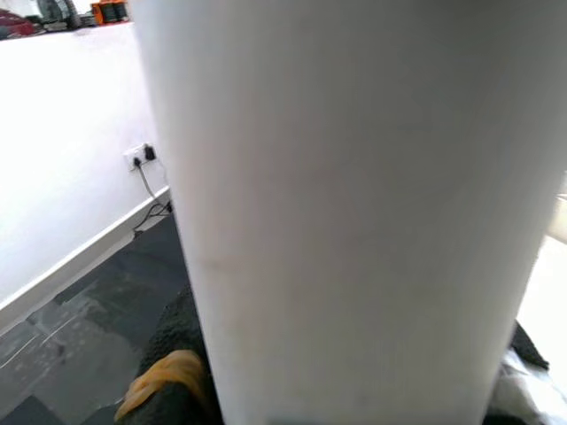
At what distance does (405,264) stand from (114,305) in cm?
27.1

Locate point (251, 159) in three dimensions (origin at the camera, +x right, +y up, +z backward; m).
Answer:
(-0.005, 0.006, -0.044)

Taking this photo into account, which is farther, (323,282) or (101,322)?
(101,322)

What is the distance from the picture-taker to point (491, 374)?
61 millimetres

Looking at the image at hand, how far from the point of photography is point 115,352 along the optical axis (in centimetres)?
23.1

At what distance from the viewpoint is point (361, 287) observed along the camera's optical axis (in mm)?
49

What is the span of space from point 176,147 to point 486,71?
0.039m

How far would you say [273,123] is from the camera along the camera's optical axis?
4.2cm

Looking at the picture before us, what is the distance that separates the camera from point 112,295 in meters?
0.275

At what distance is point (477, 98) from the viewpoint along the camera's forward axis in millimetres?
39

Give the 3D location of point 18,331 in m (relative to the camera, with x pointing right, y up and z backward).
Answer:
(-0.199, -0.090, -0.256)

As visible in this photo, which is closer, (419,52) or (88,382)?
(419,52)

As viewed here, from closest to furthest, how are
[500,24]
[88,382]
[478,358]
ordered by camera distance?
[500,24]
[478,358]
[88,382]

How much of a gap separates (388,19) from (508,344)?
5.7 centimetres

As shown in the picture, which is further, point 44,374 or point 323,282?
point 44,374

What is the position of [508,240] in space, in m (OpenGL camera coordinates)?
(0.030, -0.004, -0.048)

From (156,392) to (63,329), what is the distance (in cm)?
24.5

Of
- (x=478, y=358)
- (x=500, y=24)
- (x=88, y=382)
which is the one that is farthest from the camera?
(x=88, y=382)

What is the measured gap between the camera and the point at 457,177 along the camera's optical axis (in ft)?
0.139

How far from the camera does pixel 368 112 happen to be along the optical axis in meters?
0.040

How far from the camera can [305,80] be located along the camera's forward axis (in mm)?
40

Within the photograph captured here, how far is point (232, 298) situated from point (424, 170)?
3.4 cm
